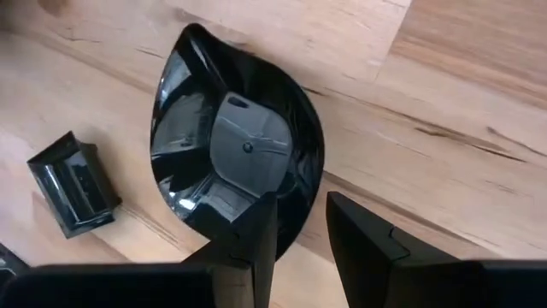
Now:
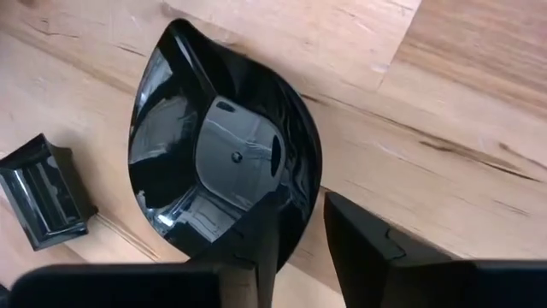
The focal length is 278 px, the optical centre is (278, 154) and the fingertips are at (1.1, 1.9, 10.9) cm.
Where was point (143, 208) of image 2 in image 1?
[165, 195]
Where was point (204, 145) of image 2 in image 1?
[217, 138]
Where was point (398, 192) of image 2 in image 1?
[396, 175]
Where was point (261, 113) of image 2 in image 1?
[270, 106]
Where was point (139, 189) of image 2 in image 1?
[162, 177]
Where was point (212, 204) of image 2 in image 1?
[228, 189]
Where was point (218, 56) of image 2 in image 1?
[229, 56]
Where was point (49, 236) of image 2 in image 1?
[79, 225]
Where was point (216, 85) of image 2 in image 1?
[227, 82]
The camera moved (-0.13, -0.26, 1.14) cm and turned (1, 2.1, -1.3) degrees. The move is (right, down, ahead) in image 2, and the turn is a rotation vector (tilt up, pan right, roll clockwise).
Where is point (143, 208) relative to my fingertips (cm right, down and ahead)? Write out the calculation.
Match in image 1: (165, 195)
Lens distortion: small
Without the rotation = (165, 195) rotated by (-1, -2.1, 1.3) degrees = (152, 198)
Disparity in y = 198 − 208 = -10 px
Pixels from centre = 198 − 154 = 44 px
Depth = (focal length × move down − pixels from centre × move ahead) / disparity = (278 × (-0.26) − 44 × 1.14) / (-10) = (-72.28 − 50.16) / (-10) = -122.44 / (-10) = 12.2 cm
Right of the camera = (x − centre x) × depth / focal length = (143 − 278) × 12.2 / 278 = -5.9 cm
Down from the camera = (y − centre y) × depth / focal length = (208 − 154) × 12.2 / 278 = 2.4 cm
Offset = (right, down, depth) − fingertips = (-5.9, 2.4, 12.2) − (1.1, 1.9, 10.9) = (-7.0, 0.5, 1.3) cm
If I closed now, would that point be between the fingertips? no
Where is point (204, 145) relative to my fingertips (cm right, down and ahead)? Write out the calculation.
Match in image 1: (217, 138)
Lens distortion: small
Without the rotation = (217, 138) rotated by (-1, -2.1, 1.3) degrees = (207, 141)
Disparity in y = 141 − 145 = -4 px, too small to triangulate
Estimated depth ≈ 11.0 cm
Right of the camera = (x − centre x) × depth / focal length = (204 − 278) × 11.0 / 278 = -2.9 cm
Down from the camera = (y − centre y) × depth / focal length = (145 − 154) × 11.0 / 278 = -0.4 cm
Offset = (right, down, depth) − fingertips = (-2.9, -0.4, 11.0) − (1.1, 1.9, 10.9) = (-4.0, -2.3, 0.1) cm
If I closed now, would that point be between the fingertips? no
